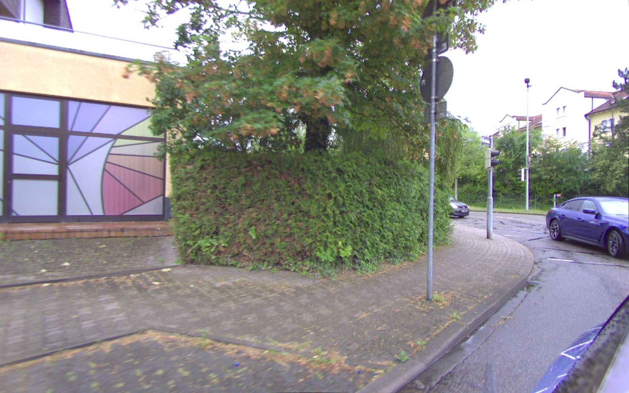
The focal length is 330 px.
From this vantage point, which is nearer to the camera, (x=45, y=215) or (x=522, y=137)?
(x=45, y=215)

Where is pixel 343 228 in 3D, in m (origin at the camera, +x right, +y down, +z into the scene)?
(0.52, 0.55, 5.17)

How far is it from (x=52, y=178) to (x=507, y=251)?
10.9 metres

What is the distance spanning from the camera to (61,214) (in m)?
7.77

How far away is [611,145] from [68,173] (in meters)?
37.2

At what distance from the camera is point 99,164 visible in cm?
809

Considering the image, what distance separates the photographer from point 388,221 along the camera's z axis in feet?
19.8

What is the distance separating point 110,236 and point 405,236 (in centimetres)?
620

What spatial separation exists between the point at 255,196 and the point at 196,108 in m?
1.62

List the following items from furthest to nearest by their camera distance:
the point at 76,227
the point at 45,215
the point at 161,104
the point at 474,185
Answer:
the point at 474,185 > the point at 45,215 > the point at 76,227 > the point at 161,104

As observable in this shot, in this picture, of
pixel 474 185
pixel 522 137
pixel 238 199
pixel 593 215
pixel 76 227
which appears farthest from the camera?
pixel 474 185

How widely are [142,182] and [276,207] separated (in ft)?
17.0

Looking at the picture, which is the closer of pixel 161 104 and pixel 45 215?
pixel 161 104

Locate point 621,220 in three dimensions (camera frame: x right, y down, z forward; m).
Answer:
(7.65, 0.66, 7.99)

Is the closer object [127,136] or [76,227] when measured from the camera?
[76,227]

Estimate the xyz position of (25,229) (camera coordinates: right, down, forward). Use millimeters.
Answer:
(-5607, 697, 6405)

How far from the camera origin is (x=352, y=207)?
5.31 meters

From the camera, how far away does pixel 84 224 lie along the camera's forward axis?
7439 mm

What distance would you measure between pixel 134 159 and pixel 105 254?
3251 millimetres

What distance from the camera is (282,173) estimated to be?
5081 mm

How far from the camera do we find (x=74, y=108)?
7.90 m

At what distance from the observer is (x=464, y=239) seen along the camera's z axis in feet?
30.6

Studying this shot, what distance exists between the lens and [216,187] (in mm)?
5269
